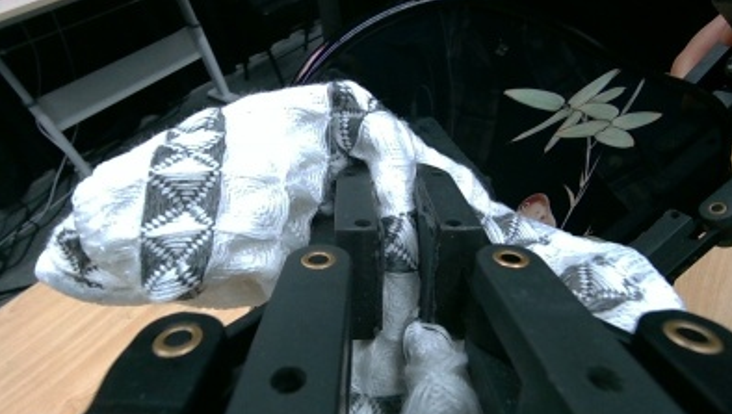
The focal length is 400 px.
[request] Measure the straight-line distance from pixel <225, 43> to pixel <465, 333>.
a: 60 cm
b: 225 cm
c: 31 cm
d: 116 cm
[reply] b
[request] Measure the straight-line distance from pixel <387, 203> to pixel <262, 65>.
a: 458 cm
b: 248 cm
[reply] b
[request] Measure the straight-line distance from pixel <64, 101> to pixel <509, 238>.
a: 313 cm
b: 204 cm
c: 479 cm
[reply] b
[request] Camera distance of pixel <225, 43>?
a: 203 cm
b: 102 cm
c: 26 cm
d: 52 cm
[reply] a
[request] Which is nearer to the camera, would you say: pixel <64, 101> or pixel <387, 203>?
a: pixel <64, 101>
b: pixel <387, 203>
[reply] b
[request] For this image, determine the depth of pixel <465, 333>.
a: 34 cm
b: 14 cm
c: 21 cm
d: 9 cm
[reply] d
